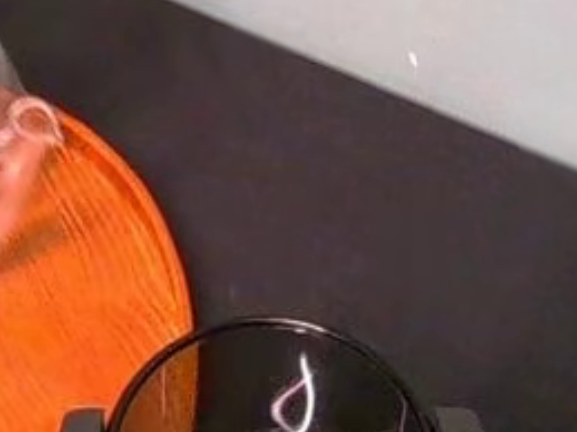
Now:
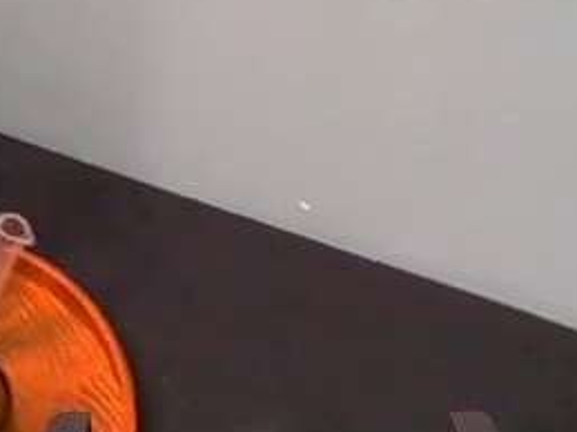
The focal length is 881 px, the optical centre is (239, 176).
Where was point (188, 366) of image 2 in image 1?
[261, 273]
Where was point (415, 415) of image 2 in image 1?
[546, 358]
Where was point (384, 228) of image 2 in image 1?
[513, 96]
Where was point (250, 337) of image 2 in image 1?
[339, 236]
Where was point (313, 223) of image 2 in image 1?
[421, 82]
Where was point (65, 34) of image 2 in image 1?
out of view
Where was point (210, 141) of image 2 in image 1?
out of view
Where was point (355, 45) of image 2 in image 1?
out of view
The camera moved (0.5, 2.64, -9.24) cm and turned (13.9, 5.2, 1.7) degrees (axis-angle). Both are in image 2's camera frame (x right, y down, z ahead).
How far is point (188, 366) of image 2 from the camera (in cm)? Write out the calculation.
Same point in image 1: (261, 273)
Lens distortion: small
Corrected for the turn = (261, 273) rotated by (-13.9, -5.2, -1.7) degrees = (186, 501)
Shift in y = 501 - 366 = 135 px
Pixels from centre = 501 - 176 = 325 px
Depth = (focal length * move down - pixels from centre * move ahead) / shift = (881 * 2.64 - 325 * (-9.24)) / 135 = (2325.84 - (-3003)) / 135 = 5328.84 / 135 = 39.5 cm
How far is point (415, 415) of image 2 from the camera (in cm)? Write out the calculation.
Same point in image 1: (546, 358)
Lens distortion: small
Corrected for the turn = (546, 358) rotated by (-13.9, -5.2, -1.7) degrees = (489, 580)
Shift in y = 580 - 415 = 165 px
Pixels from centre = 580 - 176 = 404 px
Depth = (focal length * move down - pixels from centre * move ahead) / shift = (881 * 2.64 - 404 * (-9.24)) / 165 = (2325.84 - (-3732.96)) / 165 = 6058.8 / 165 = 36.7 cm
